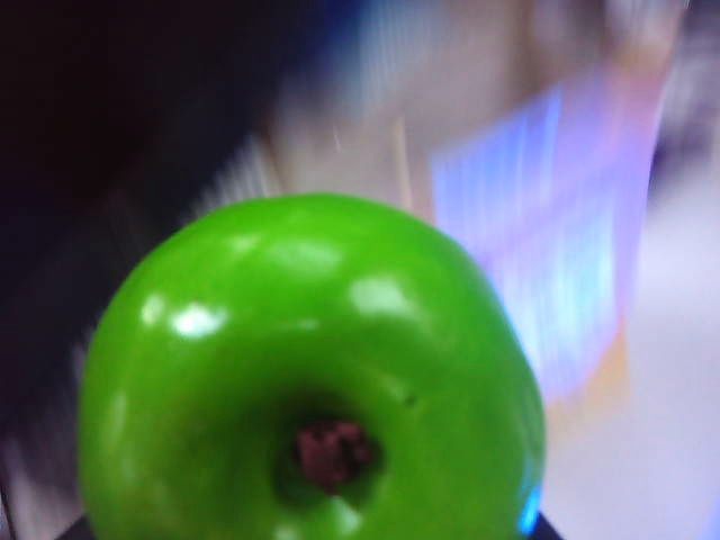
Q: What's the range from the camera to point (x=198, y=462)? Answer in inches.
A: I'd say 2.5 inches.
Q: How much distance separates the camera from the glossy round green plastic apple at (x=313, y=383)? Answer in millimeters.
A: I'd say 65 millimeters.
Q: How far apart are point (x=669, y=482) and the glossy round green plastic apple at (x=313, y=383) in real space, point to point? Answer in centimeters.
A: Straight line: 40.6 centimeters.
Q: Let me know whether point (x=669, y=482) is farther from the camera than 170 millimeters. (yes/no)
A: Yes
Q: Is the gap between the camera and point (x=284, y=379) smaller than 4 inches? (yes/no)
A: Yes
